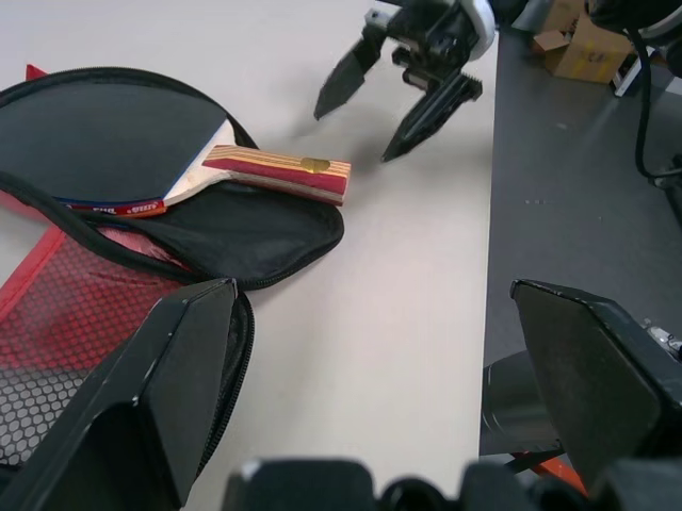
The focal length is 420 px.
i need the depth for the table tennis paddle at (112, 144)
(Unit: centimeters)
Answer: 29.0 centimeters
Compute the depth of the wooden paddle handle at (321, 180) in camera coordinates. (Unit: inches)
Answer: 10.8 inches
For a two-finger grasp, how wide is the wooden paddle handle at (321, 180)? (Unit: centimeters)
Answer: 2.4 centimeters
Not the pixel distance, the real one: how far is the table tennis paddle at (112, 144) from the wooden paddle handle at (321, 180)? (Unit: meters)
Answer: 0.151 meters
